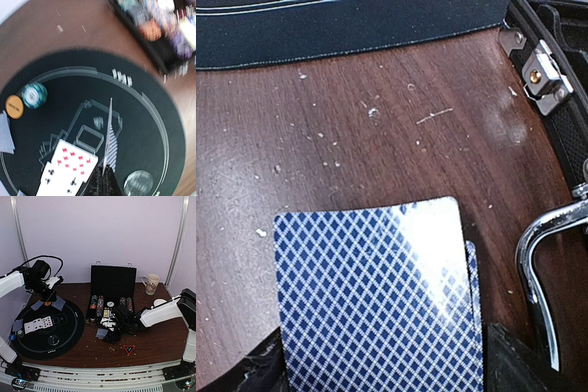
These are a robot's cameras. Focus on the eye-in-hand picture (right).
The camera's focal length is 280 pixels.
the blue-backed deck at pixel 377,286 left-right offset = left 0.4 centimetres
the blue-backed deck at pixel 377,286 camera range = 7.8 centimetres
